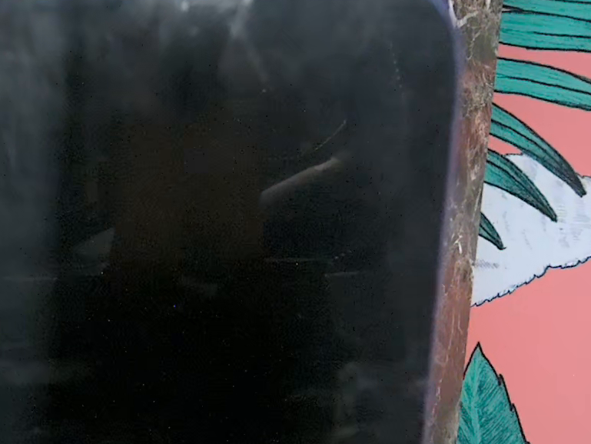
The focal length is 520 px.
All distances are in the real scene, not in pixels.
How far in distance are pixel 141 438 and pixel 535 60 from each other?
54.7 cm

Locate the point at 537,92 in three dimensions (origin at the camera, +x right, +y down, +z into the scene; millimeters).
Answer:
(217, -112, 533)

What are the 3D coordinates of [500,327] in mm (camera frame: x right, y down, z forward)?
(187, 94, 535)

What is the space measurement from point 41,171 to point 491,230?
53.1 cm

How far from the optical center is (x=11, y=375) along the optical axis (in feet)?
0.231

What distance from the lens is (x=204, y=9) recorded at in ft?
0.208

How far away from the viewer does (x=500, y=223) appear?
1.785ft

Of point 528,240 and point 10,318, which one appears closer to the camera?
point 10,318

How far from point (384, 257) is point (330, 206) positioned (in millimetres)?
11

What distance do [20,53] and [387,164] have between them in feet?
0.163

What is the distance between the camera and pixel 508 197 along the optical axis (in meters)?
0.541

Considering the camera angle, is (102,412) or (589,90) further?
(589,90)

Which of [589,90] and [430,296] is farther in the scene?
[589,90]

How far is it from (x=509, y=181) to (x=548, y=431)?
212mm

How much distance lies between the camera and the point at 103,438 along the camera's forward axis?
0.247 feet

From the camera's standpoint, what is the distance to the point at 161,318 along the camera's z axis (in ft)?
0.239

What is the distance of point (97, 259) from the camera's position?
2.71 inches

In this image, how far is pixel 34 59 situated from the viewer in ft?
0.197

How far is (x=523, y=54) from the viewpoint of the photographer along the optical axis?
0.543 meters

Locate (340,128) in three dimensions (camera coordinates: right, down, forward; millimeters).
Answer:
(5, -12, 71)

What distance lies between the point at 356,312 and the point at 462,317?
448mm
